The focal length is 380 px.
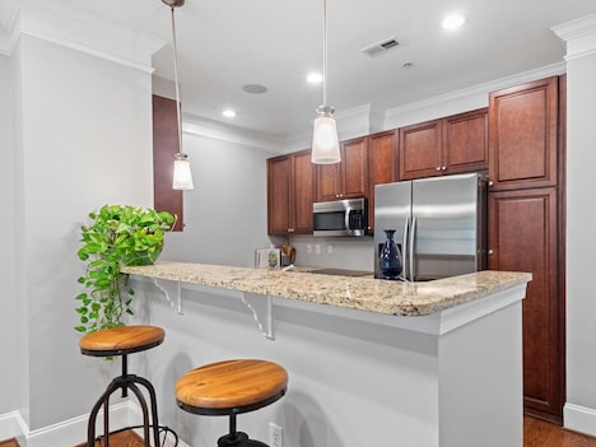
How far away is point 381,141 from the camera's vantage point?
3.89 meters

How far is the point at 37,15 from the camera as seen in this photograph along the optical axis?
7.99 feet

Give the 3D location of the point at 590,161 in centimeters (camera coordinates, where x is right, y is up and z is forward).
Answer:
(192, 41, 239)

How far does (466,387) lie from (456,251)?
1809mm

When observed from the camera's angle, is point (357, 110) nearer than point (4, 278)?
No

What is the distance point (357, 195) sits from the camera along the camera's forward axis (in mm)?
4041

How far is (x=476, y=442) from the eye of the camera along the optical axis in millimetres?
1287

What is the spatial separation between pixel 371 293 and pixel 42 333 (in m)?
2.25

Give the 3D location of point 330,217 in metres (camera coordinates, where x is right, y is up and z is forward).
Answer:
(0.37, 0.06, 4.27)

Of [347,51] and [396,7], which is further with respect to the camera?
[347,51]

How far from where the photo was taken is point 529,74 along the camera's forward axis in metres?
3.14

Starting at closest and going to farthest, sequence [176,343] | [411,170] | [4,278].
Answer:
[176,343] < [4,278] < [411,170]

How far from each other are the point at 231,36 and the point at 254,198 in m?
2.50

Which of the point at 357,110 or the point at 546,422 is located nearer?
the point at 546,422

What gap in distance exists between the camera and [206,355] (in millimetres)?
2008

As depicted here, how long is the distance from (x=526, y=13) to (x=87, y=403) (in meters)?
3.72

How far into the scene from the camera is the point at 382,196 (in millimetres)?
3500

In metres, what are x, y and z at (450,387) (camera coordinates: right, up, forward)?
(0.48, -0.51, 1.15)

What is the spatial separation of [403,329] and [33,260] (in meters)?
2.27

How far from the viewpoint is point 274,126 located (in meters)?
4.82

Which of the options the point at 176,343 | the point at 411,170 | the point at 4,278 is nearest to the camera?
the point at 176,343

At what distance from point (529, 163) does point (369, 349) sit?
2.20 m

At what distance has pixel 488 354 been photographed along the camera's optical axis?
137cm
